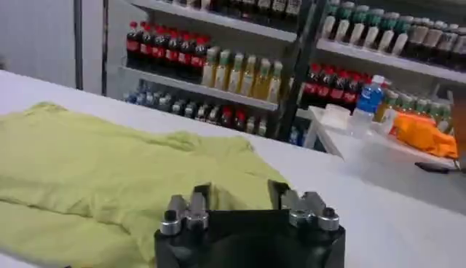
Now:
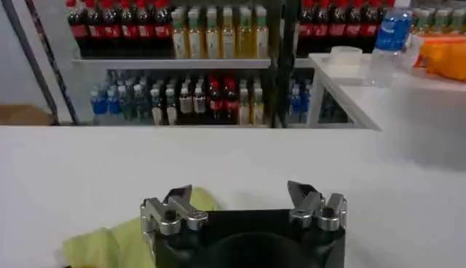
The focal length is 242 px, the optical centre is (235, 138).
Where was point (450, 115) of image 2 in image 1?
[398, 164]
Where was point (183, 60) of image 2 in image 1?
[207, 88]
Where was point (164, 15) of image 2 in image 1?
[201, 50]
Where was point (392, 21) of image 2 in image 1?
[369, 91]
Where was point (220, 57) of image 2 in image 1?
[238, 93]
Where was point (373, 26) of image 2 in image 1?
hidden
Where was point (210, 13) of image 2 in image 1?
[237, 57]
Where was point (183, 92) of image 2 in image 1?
[200, 113]
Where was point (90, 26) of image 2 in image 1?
[142, 44]
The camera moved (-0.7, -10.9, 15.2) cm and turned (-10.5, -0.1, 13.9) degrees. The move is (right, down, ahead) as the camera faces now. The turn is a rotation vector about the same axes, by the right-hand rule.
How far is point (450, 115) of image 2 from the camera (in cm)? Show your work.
Match in image 1: (398, 164)
Lens distortion: small
With the camera's turn undone = (398, 164) rotated by (10.5, 0.1, -13.9) degrees = (397, 79)
Disparity in x = 397 - 450 = -53 px
Pixels from centre = 397 - 235 = 162 px
Depth = (focal length × move right - pixels from centre × move ahead) / disparity = (242 × (-0.7) - 162 × 15.2) / (-53) = (-169.4 - 2462.4) / (-53) = -2631.8 / (-53) = 49.7 cm
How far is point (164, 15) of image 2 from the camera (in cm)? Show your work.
Match in image 1: (201, 50)
Lens distortion: small
With the camera's turn undone = (201, 50) rotated by (10.5, 0.1, -13.9) degrees = (171, 8)
Disparity in x = 171 - 164 = 7 px, too small to triangulate
Depth by eye ≈ 102.1 cm
